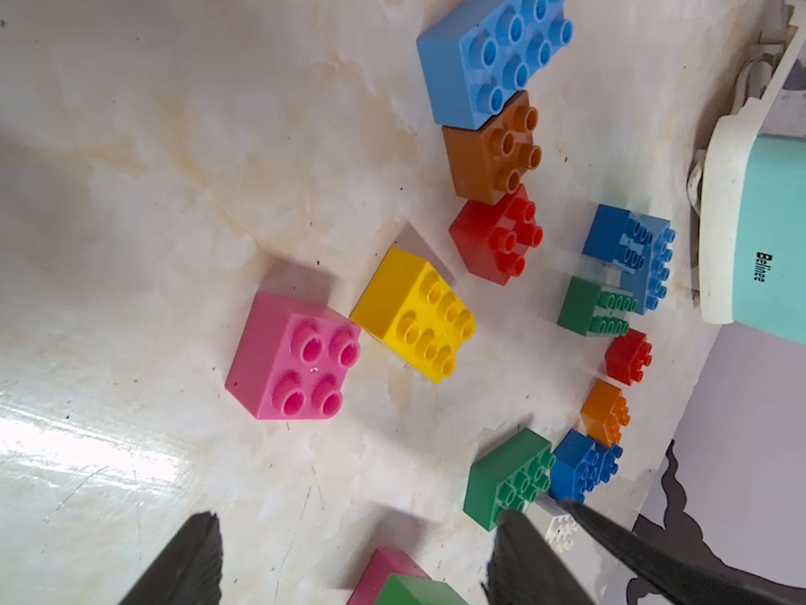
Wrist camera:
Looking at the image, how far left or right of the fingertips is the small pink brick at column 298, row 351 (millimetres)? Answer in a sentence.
For the fingers to line up with the small pink brick at column 298, row 351, the hand should shift 15 mm to the left.
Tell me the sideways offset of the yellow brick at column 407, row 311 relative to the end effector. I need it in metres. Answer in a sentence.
To line the gripper up with the yellow brick at column 407, row 311, it needs to move 0.021 m to the right.
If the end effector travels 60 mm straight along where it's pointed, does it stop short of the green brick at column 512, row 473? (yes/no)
yes
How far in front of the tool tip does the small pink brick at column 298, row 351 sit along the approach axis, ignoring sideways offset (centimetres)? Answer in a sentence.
Along where the gripper points, the separation between its tips and the small pink brick at column 298, row 351 is 5.3 cm.
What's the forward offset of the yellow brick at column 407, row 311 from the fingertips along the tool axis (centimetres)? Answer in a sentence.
The along-axis distance from the fingertips to the yellow brick at column 407, row 311 works out to 8.9 cm.
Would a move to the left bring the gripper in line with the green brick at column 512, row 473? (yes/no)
no
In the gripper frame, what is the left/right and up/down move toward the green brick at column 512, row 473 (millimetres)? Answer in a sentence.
Aligning the claw with the green brick at column 512, row 473 in the gripper's own frame takes 94 mm to the right and 145 mm down.
